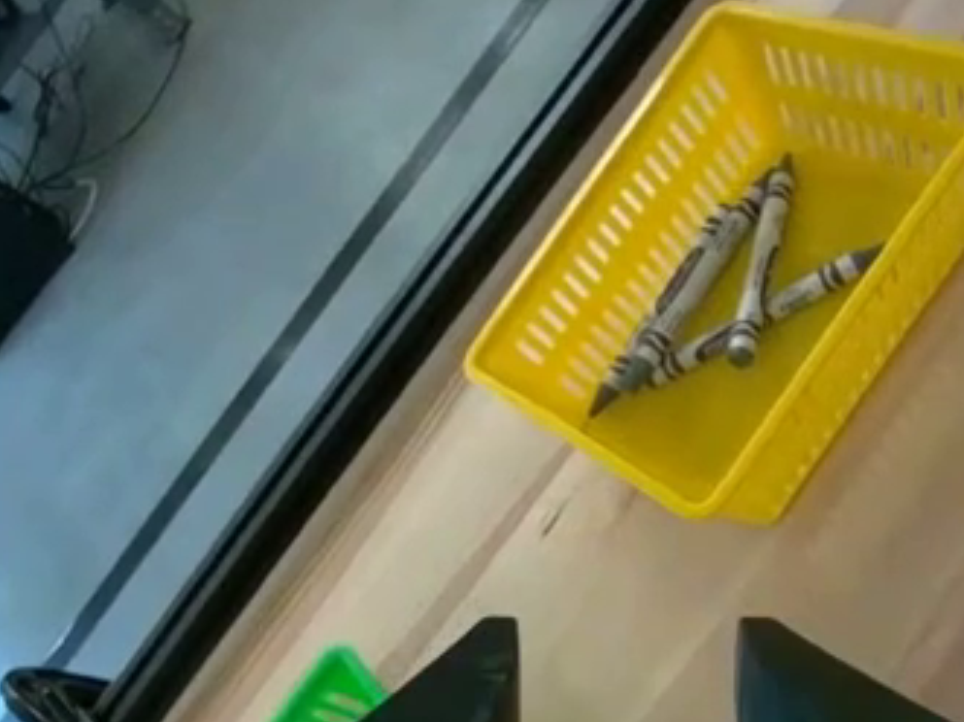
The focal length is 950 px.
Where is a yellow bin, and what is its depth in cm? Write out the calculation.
Location: (851, 97)
Edge pixels: (605, 460), (899, 33)
Size in pixels = √((899 − 605)² + (460 − 33)²) = 518 px
True size ≈ 16.0 cm
Distance = focal length × true size ÷ size in pixels = 950 × 16.0 ÷ 518 = 29.3 cm
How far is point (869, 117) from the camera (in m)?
0.301
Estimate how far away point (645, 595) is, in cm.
31.8
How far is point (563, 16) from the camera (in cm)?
184.5
